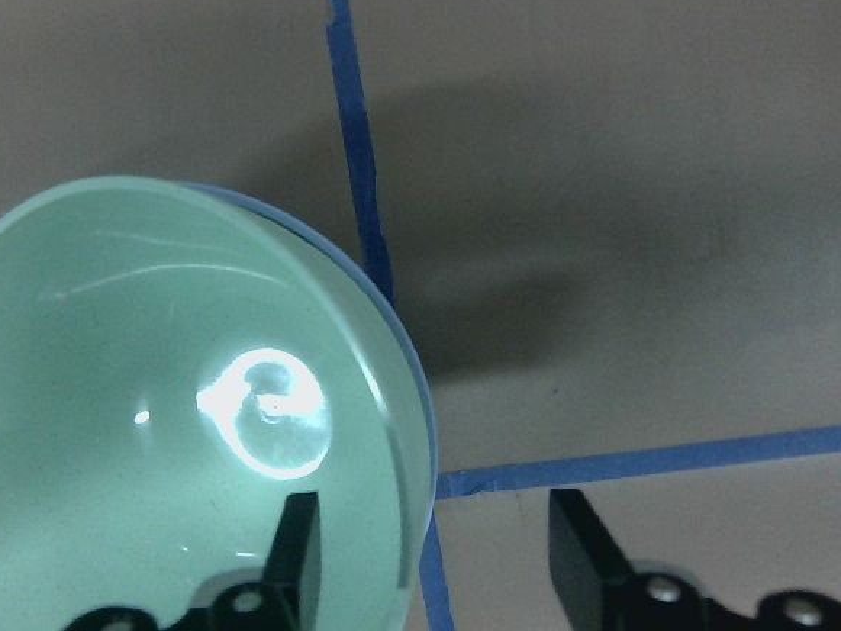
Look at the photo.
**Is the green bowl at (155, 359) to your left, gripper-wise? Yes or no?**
yes

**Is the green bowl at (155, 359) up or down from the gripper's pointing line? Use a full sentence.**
To aim directly at the green bowl at (155, 359), the end effector must shift, in its own frame, up.

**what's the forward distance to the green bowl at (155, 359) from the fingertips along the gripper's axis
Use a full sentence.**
The remaining forward travel before the fingers are even with the green bowl at (155, 359) is 8.4 cm.

